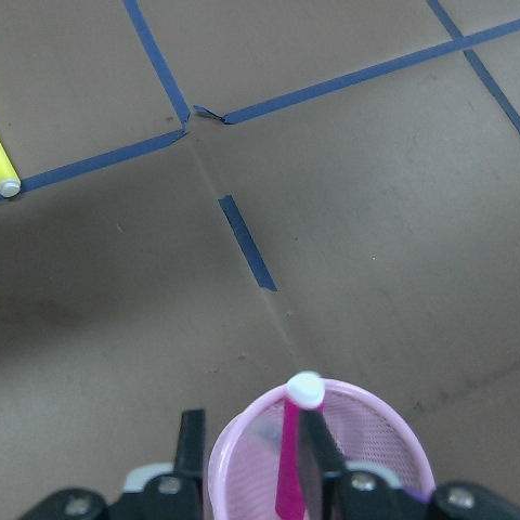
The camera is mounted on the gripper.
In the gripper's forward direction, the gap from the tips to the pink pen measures 3cm.
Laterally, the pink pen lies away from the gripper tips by 2cm to the right.
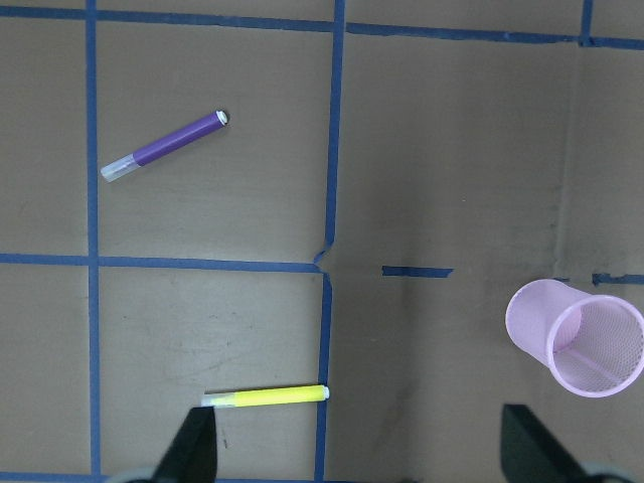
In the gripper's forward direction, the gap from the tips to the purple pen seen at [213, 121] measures 31cm.
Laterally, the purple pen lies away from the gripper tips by 12cm to the left.
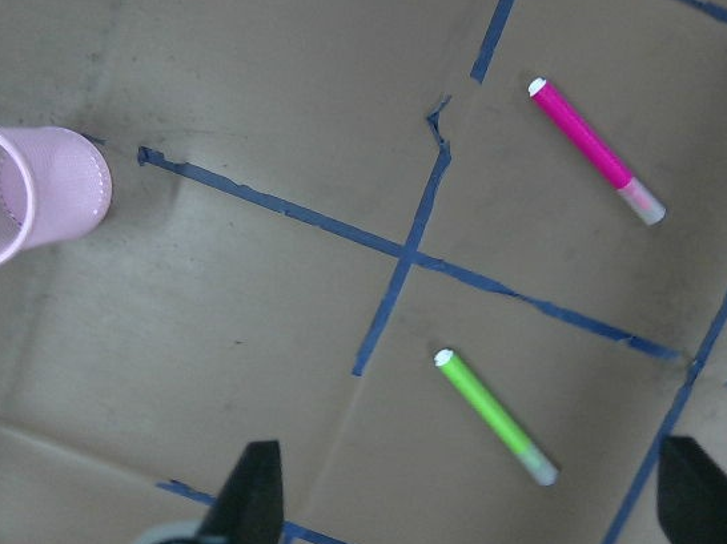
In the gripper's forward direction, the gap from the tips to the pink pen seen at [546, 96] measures 28cm.
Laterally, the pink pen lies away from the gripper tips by 7cm to the right.
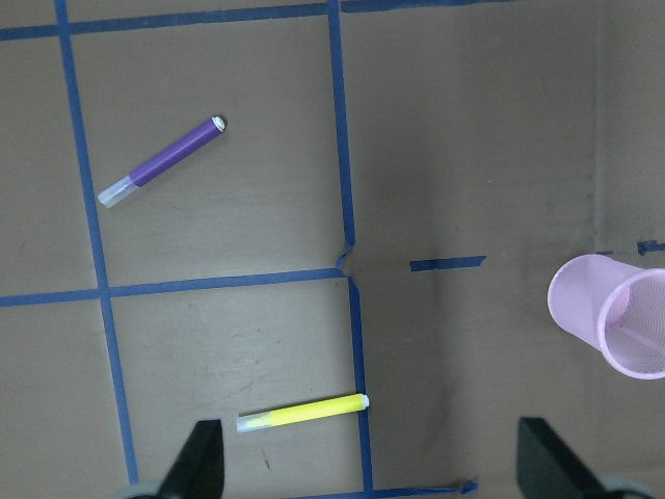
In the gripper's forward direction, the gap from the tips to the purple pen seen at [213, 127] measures 29cm.
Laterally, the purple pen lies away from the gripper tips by 12cm to the left.
